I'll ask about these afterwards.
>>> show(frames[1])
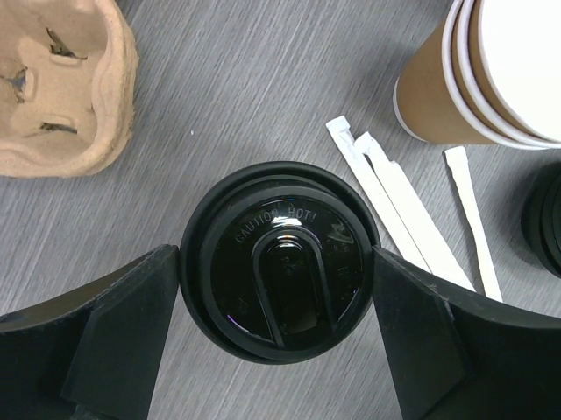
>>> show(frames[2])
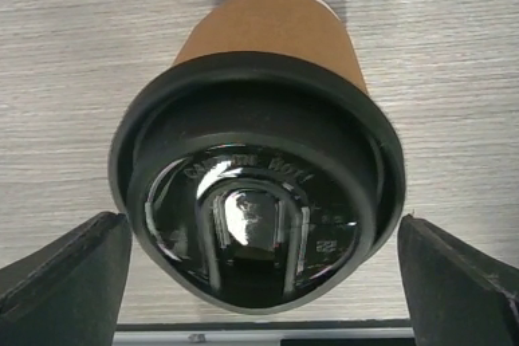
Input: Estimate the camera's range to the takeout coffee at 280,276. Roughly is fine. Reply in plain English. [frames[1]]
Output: Around 13 cm.
